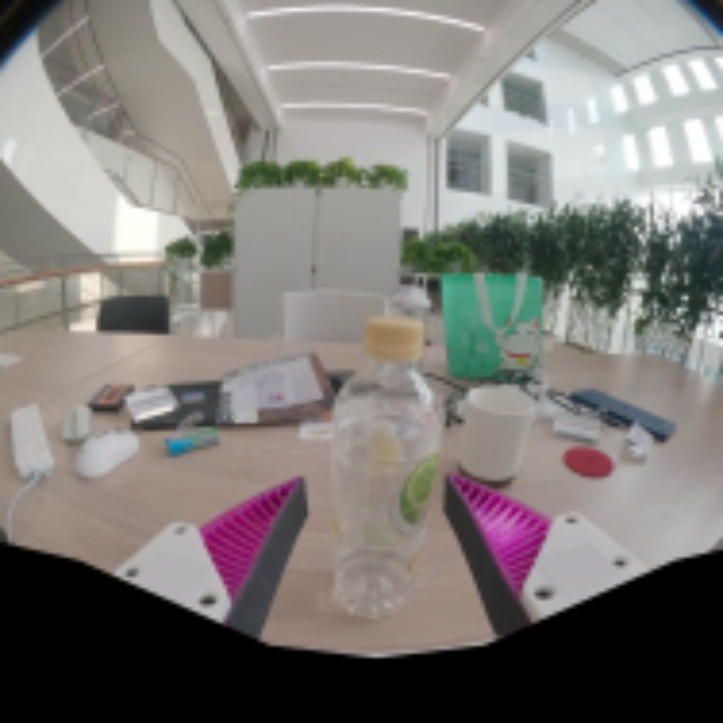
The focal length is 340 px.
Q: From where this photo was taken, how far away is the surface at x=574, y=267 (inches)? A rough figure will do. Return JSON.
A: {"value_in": 114}
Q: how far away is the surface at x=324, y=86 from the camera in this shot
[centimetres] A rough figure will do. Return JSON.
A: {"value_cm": 563}
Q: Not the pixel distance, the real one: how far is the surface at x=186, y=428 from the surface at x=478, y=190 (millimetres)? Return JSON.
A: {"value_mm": 8314}
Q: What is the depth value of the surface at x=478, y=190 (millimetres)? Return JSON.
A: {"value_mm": 6965}
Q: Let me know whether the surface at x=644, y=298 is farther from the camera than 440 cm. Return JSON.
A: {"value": false}
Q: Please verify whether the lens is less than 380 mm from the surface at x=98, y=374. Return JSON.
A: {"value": false}
